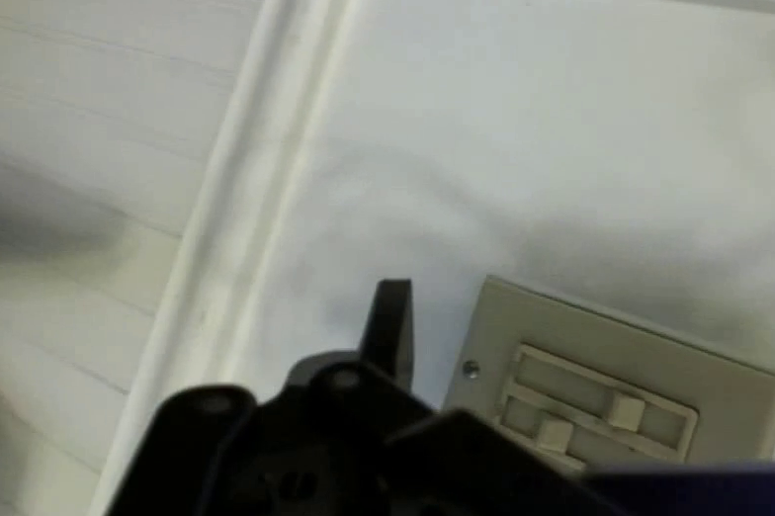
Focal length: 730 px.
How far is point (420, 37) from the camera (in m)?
0.342
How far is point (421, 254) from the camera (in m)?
0.329
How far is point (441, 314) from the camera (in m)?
0.321
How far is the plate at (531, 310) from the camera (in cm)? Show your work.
Physical span ~ 11.2 cm
Opposite edges: (461, 350), (771, 452)
Span in pixels = sqrt((771 - 461)**2 + (452 - 350)**2) = 326 px
Distance = focal length * physical span / span in pixels = 730 * 11.2 / 326 = 25.1 cm
